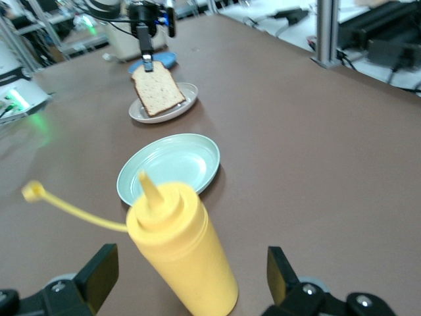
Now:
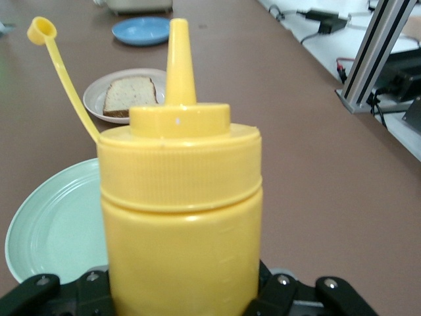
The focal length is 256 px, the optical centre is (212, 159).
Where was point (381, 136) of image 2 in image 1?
[352, 76]
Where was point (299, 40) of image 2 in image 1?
[274, 35]
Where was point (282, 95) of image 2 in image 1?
[271, 73]
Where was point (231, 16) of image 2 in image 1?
[215, 36]
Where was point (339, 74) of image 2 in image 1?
[311, 47]
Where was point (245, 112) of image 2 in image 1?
[247, 92]
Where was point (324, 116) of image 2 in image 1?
[307, 76]
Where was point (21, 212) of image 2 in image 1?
[120, 180]
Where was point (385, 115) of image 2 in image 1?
[353, 63]
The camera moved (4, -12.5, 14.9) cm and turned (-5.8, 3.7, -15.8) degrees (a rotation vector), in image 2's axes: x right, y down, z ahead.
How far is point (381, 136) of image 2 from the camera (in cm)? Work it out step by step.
Same point in image 1: (352, 76)
Lens distortion: small
Without the rotation = (352, 76) rotated by (5.8, -3.7, 15.8) degrees = (356, 90)
Parallax in y = 90 - 136 = -46 px
Pixels from centre = 90 - 159 = -69 px
Depth = (focal length * move down - pixels from centre * move ahead) / parallax = (256 * (-12.5) - (-69) * 14.9) / (-46) = (-3200 - (-1028.1)) / (-46) = -2171.9 / (-46) = 47.2 cm
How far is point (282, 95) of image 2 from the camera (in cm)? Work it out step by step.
Same point in image 1: (271, 73)
Lens distortion: small
Without the rotation = (271, 73) rotated by (5.8, -3.7, 15.8) degrees = (281, 63)
Parallax in y = 63 - 95 = -32 px
Pixels from centre = 63 - 159 = -96 px
Depth = (focal length * move down - pixels from centre * move ahead) / parallax = (256 * (-12.5) - (-96) * 14.9) / (-32) = (-3200 - (-1430.4)) / (-32) = -1769.6 / (-32) = 55.3 cm
